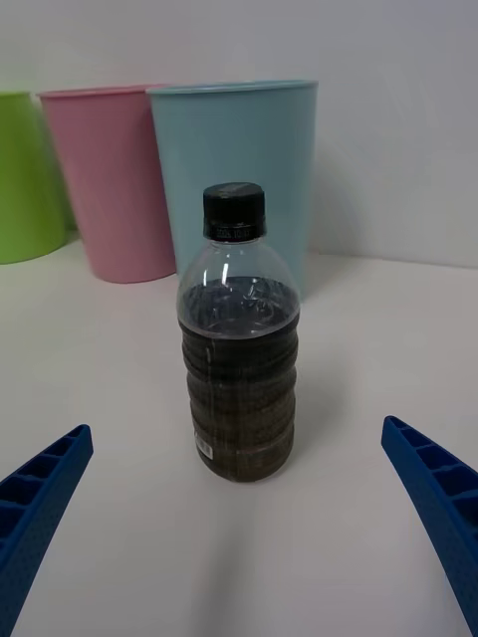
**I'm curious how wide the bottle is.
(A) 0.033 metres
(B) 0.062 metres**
(B) 0.062 metres

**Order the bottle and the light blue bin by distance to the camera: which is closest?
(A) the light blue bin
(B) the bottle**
(B) the bottle

